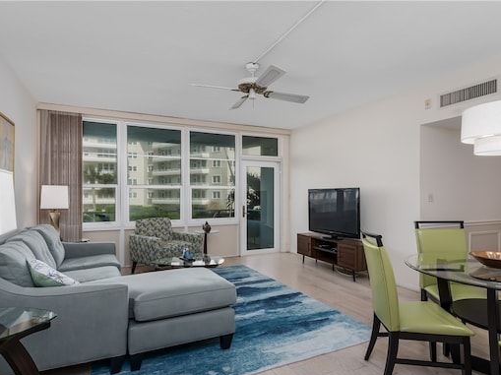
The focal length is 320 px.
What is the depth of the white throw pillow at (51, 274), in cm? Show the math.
Edges: (27, 258), (74, 285)
True span ~ 35.6 cm
Span in pixels = sqrt((74 - 27)**2 + (285 - 258)**2) = 54 px
Depth = focal length * true span / span in pixels = 320 * 35.6 / 54 = 211.0 cm
